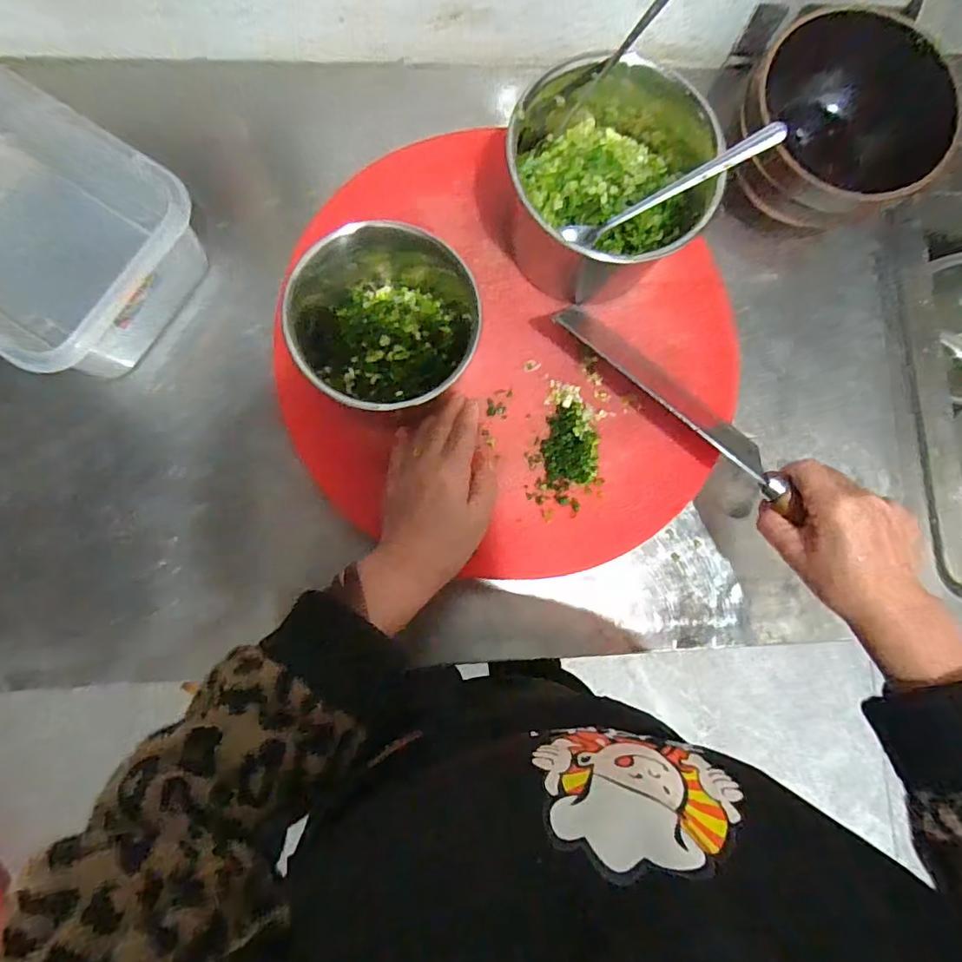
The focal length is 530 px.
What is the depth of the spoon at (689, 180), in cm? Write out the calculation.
Edge pixels: (568, 242), (787, 132)
Actual span across the line of sight ≈ 18.6 cm
Apparent span = √((787 − 568)² + (242 − 132)²) = 245 px
Depth = focal length × actual span / apparent span = 530 × 18.6 / 245 = 40.2 cm
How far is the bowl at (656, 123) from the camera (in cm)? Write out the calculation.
Edge pixels: (604, 53), (604, 302)
Actual span across the line of sight ≈ 20.7 cm
Apparent span = 302 − 53 = 249 px
Depth = focal length × actual span / apparent span = 530 × 20.7 / 249 = 44.1 cm
